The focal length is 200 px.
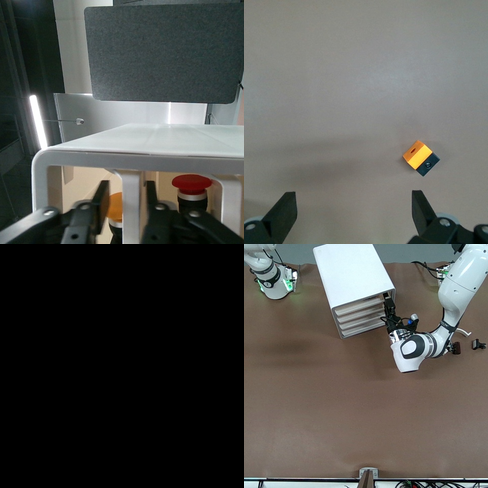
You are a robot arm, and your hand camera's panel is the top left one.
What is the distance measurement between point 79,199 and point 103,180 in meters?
0.04

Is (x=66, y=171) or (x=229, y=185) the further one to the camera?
(x=66, y=171)

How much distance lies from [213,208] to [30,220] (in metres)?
0.14

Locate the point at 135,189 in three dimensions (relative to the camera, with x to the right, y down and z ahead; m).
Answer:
(0.009, 0.045, 0.131)

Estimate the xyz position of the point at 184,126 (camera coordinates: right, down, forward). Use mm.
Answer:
(126, 9, 386)

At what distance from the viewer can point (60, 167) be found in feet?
0.51

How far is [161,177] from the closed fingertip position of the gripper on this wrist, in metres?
0.05

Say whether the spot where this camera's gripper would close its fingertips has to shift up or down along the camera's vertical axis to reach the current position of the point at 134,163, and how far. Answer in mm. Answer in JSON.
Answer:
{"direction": "up", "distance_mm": 37}

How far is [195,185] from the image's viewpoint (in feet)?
0.59

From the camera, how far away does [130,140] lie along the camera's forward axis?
0.18 meters

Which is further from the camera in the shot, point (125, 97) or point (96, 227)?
point (125, 97)

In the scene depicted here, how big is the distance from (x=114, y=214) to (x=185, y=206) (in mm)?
70

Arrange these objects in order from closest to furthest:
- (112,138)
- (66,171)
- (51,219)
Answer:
(51,219) < (66,171) < (112,138)

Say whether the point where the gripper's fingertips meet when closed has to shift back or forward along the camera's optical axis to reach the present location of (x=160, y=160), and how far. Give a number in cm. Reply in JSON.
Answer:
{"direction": "back", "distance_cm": 3.9}

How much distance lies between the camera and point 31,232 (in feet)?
0.33

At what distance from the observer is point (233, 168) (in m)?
0.12

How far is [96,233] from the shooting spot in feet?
0.41

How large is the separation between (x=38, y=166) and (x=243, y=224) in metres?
0.20

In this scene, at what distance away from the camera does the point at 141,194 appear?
0.439ft

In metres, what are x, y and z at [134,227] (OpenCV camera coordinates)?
(0.009, 0.071, 0.132)

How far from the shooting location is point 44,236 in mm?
107

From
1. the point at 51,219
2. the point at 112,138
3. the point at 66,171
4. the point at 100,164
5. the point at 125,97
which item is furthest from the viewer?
the point at 125,97

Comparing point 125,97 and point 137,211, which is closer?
point 137,211

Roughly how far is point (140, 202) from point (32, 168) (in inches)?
3.10

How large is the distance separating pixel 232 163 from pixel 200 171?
0.067ft

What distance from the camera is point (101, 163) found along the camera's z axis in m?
0.13

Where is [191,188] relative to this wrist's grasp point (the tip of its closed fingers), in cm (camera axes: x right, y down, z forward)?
(6.2, -0.1, 1.6)
